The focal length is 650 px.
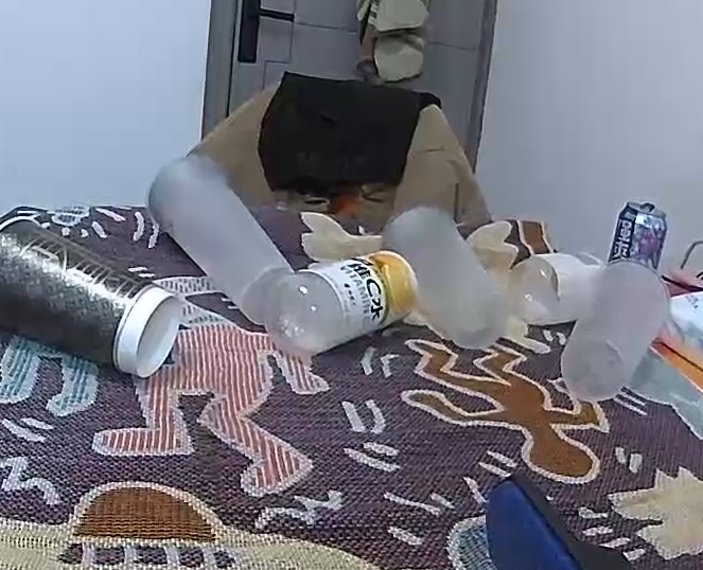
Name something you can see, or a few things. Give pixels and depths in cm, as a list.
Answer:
- yellow-labelled plastic bottle (346, 299): 48.2 cm
- dark glittery cup (70, 290): 40.1 cm

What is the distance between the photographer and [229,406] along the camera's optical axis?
16.19 inches

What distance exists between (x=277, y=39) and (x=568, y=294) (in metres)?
1.475

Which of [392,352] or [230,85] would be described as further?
[230,85]

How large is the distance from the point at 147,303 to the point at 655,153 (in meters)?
1.313

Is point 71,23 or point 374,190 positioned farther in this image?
point 71,23

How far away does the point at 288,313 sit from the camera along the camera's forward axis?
482 mm

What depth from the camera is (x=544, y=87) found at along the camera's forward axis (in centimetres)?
177.3

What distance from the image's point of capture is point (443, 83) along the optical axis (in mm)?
2019

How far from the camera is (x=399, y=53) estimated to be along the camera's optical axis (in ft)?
5.941

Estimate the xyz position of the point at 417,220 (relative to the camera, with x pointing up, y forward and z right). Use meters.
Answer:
(0.062, 0.636, 0.065)

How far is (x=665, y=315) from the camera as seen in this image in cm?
58.2

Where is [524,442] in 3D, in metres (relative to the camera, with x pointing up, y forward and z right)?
(-0.105, 0.428, 0.121)

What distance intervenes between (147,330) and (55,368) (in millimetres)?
77

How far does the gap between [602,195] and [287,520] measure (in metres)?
1.449

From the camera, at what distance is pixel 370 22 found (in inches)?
70.02

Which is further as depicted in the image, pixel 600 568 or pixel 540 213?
pixel 540 213

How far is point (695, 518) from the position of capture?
1.185 feet
